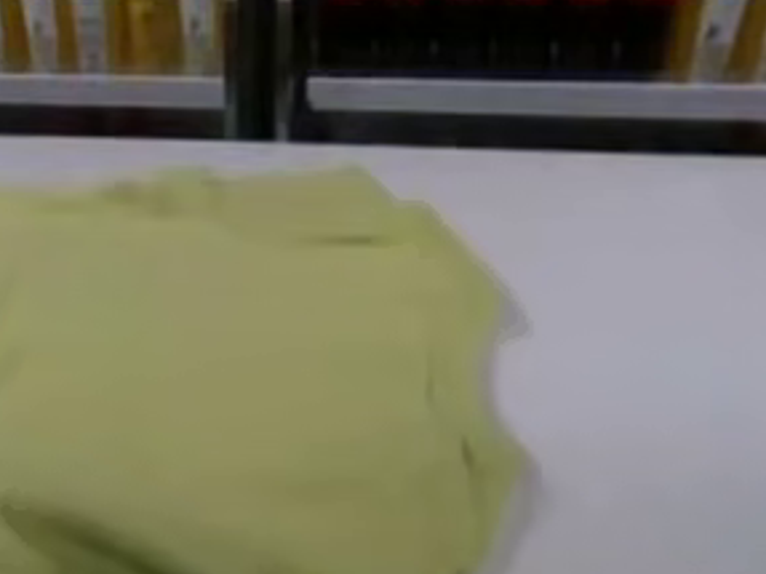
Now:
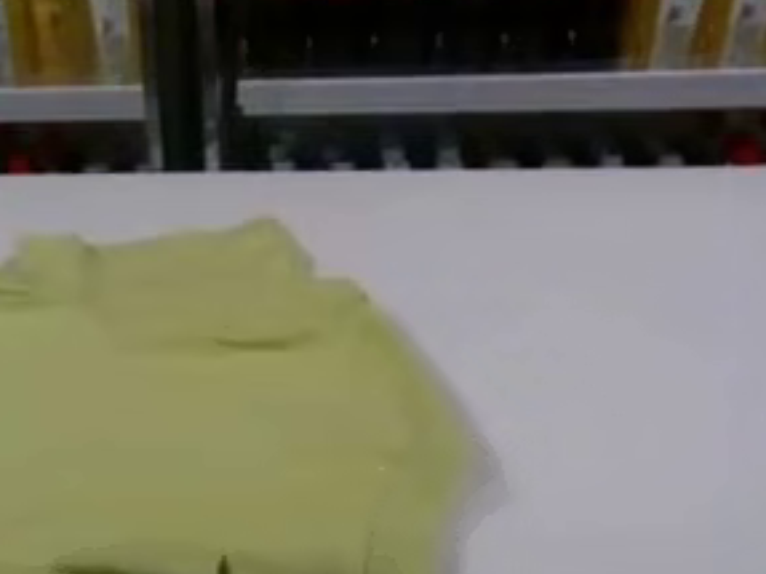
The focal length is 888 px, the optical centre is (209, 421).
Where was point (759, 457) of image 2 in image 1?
[702, 356]
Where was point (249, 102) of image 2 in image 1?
[317, 98]
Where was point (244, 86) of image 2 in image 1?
[313, 83]
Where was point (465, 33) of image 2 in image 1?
[519, 42]
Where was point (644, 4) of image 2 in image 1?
[685, 22]
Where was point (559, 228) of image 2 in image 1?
[574, 196]
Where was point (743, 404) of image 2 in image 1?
[698, 322]
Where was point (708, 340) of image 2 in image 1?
[681, 279]
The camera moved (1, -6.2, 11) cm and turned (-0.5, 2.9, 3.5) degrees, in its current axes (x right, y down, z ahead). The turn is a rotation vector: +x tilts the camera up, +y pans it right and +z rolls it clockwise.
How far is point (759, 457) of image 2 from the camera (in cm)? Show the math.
In image 1: (702, 356)
Lens distortion: small
Without the rotation = (702, 356) rotated by (0.5, -2.9, -3.5) degrees = (640, 322)
Parallax in y = 322 - 457 = -135 px
Pixels from centre = 322 - 421 = -99 px
Depth = (focal length * move down - pixels from centre * move ahead) / parallax = (888 * (-6.2) - (-99) * 11) / (-135) = (-5505.6 - (-1089)) / (-135) = -4416.6 / (-135) = 32.7 cm
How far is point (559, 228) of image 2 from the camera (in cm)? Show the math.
In image 1: (574, 196)
Lens distortion: small
Without the rotation = (574, 196) rotated by (0.5, -2.9, -3.5) degrees = (509, 172)
Parallax in y = 172 - 228 = -56 px
Pixels from centre = 172 - 421 = -249 px
Depth = (focal length * move down - pixels from centre * move ahead) / parallax = (888 * (-6.2) - (-249) * 11) / (-56) = (-5505.6 - (-2739)) / (-56) = -2766.6 / (-56) = 49.4 cm
